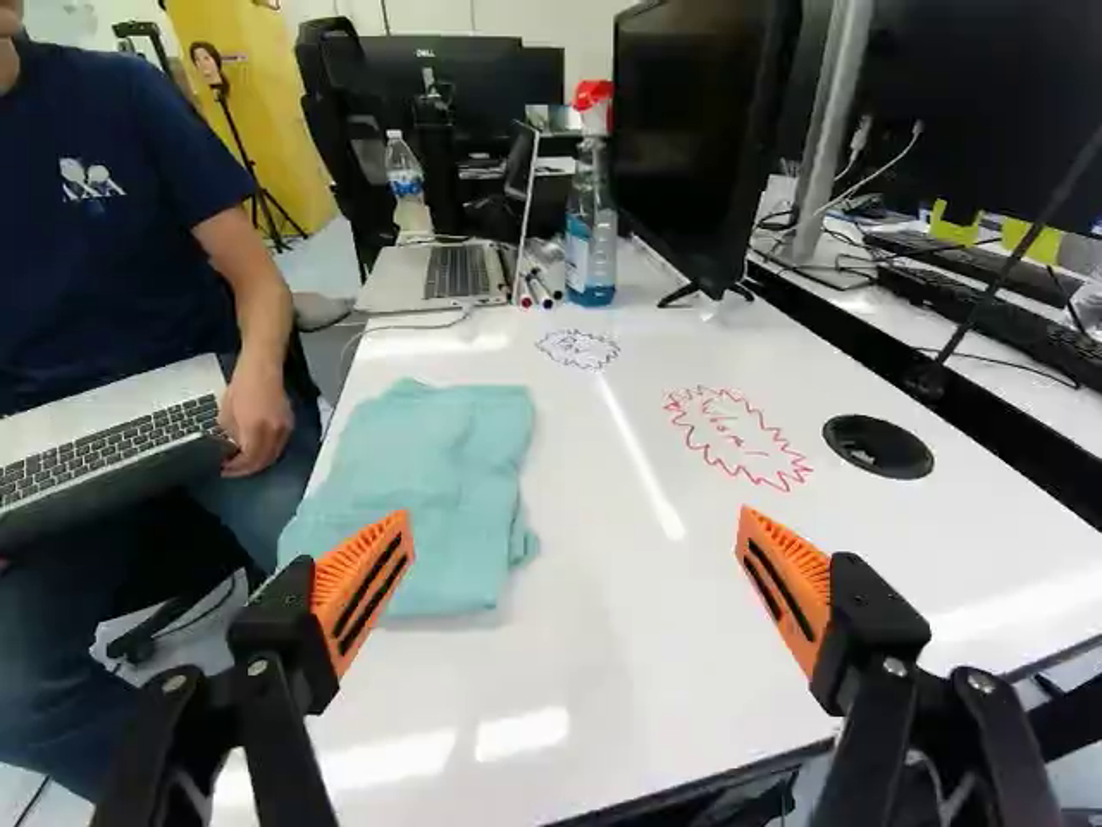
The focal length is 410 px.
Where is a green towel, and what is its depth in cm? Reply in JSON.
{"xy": [431, 452], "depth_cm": 34.5}
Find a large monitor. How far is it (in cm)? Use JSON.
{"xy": [701, 64], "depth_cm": 48.2}
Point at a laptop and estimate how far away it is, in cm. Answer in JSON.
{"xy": [415, 276], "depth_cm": 69.5}
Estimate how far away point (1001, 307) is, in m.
0.563
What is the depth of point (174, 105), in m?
0.501
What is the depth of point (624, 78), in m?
0.684
